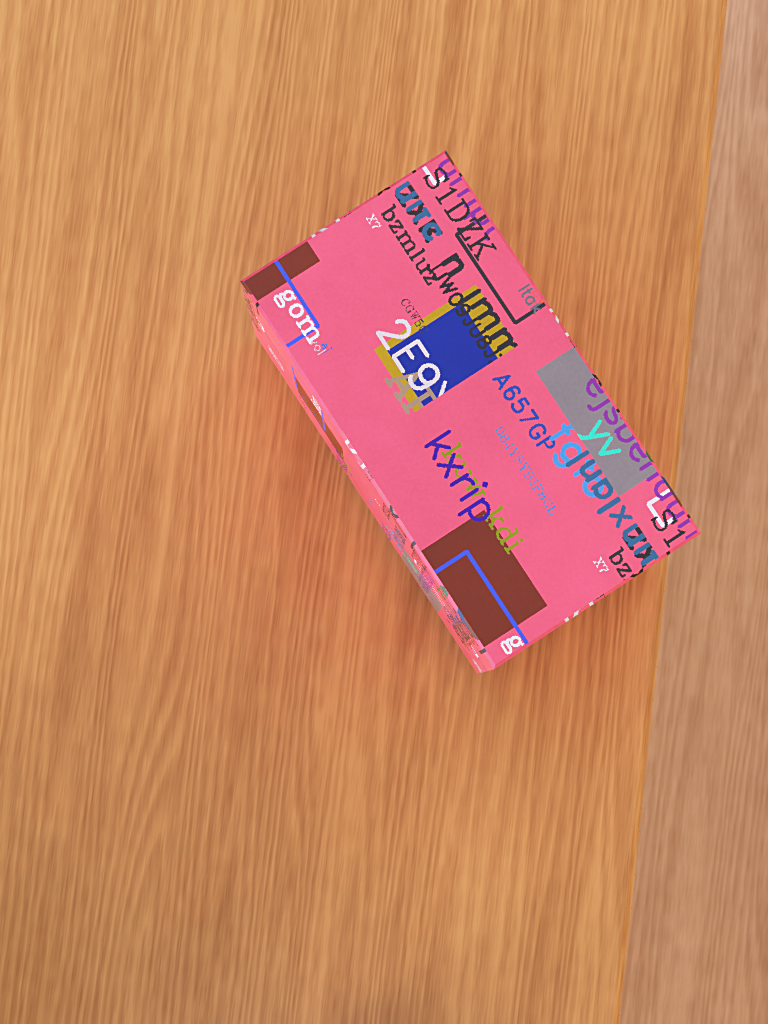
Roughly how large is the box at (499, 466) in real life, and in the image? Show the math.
Real size ≈ 11.6 cm
Endpoints: (337, 219), (590, 605)
Size in pixels = √((590 − 337)² + (605 − 219)²) = 462 px
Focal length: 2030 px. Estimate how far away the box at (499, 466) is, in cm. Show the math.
Depth = focal length × real size ÷ size in pixels = 2030 × 11.6 ÷ 462 = 51.0 cm
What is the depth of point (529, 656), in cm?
58.1
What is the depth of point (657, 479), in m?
0.507
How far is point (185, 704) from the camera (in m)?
0.579
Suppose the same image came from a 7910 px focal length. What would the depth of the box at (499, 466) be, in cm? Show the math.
Depth = focal length × real size ÷ size in pixels = 7910 × 11.6 ÷ 462 = 198.6 cm
